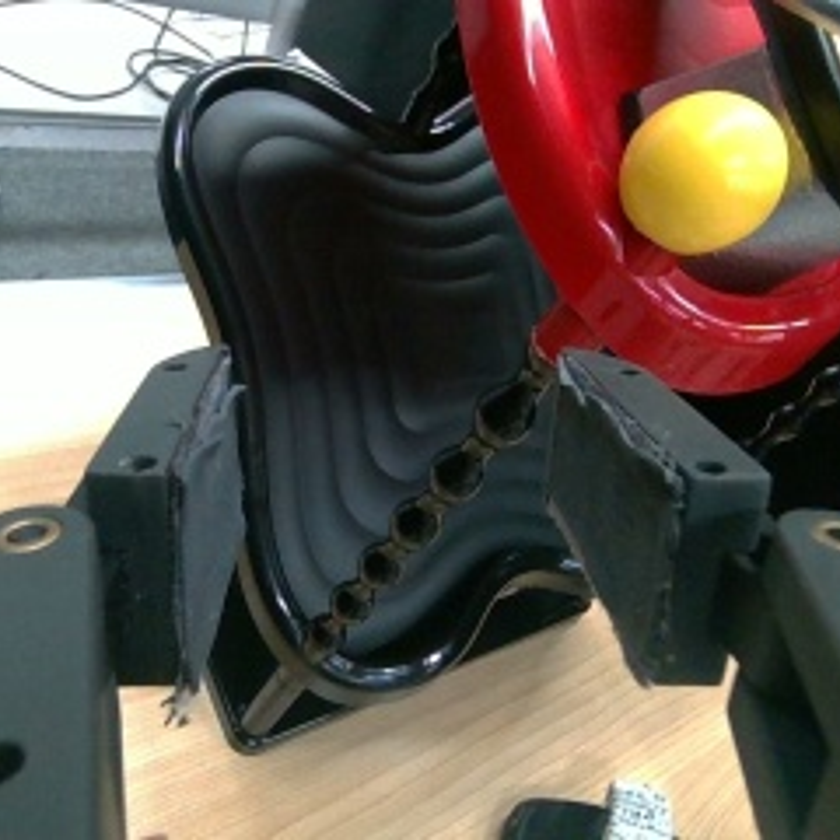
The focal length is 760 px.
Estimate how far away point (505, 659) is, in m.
0.479
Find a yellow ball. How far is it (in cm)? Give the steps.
Position in the image: (705, 166)
Endpoints: (703, 92), (703, 250)
Size in pixels = 250 - 92 = 158 px
Physical size: about 3.1 cm
Depth = focal length * physical size / size in pixels = 760 * 3.1 / 158 = 14.9 cm
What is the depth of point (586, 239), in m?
0.166
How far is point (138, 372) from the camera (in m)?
0.511
